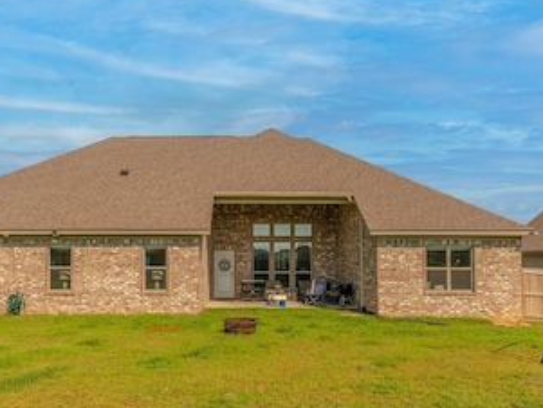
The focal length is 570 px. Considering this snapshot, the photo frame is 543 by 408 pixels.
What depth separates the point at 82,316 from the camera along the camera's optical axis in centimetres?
1803

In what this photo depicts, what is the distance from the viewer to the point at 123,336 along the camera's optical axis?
13603 mm

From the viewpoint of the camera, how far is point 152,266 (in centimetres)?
1922

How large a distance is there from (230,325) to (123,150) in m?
13.2

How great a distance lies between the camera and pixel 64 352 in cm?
1124

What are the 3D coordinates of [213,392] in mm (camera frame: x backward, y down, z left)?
(-8005, 2732, 841)

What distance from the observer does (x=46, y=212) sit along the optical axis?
64.7ft

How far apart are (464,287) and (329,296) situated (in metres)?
5.26

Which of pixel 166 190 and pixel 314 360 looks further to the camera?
pixel 166 190

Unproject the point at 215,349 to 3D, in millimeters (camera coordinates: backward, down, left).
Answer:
(-11719, 3068, 1188)

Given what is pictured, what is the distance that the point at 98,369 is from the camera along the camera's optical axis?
31.5 feet

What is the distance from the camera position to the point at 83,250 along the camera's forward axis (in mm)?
19129

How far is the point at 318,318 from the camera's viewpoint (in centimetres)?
1730

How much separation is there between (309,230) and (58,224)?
9927 mm

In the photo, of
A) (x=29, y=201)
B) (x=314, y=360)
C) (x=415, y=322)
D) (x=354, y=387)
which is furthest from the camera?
(x=29, y=201)

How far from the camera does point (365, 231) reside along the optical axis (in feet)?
65.8

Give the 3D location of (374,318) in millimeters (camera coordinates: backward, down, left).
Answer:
(-17868, 3635, -3204)

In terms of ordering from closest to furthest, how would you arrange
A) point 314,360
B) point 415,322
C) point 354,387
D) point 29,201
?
point 354,387 < point 314,360 < point 415,322 < point 29,201

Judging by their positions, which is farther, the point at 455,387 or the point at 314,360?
the point at 314,360

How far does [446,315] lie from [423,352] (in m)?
7.78

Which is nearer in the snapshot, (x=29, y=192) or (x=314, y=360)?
(x=314, y=360)

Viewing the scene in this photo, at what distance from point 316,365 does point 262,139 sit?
1696 cm

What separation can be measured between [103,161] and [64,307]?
7.31 m
